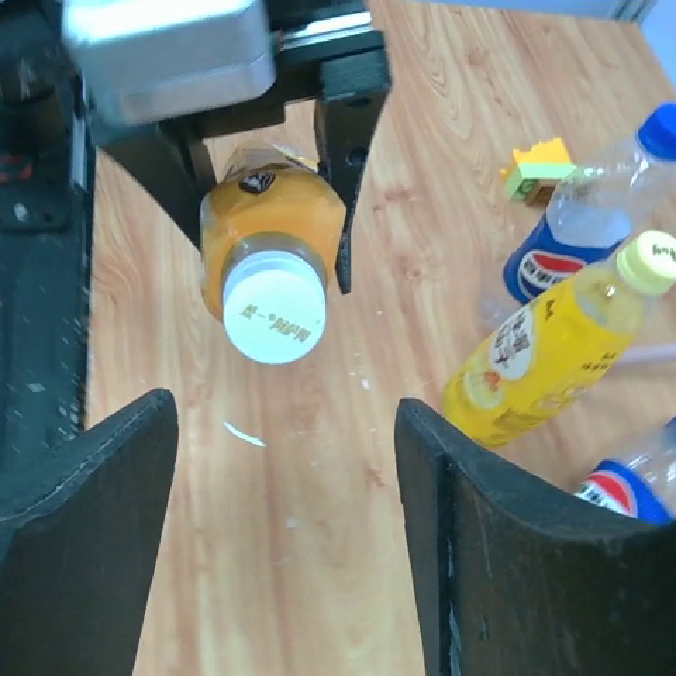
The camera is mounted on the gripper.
To push the yellow bottle at pixel <544, 358> away from the blue cap at pixel <668, 134>, should I put my hand on the right or left side of the yellow bottle at pixel <544, 358>, as seen from the camera? Answer: Right
To drag the yellow bottle at pixel <544, 358> away from the orange bottle at pixel <275, 211>, should I pull it rightward in the picture? Answer: Yes
If a depth cutoff kept only the closer of the orange bottle at pixel <275, 211> and the yellow cap at pixel <651, 259>, would the orange bottle at pixel <275, 211> be cut out? Answer: No
Which side of the white cap at pixel <275, 295>, left or right in the camera view, faces away from the blue cap at pixel <668, 134>? Answer: Left
When painting this scene from back to front, would the orange bottle at pixel <275, 211> be painted after the yellow cap at pixel <651, 259>? Answer: Yes
If you rotated this photo by 180 degrees, would the yellow bottle at pixel <544, 358> be the higher of the two, compared with the orange bottle at pixel <275, 211>? Answer: Yes
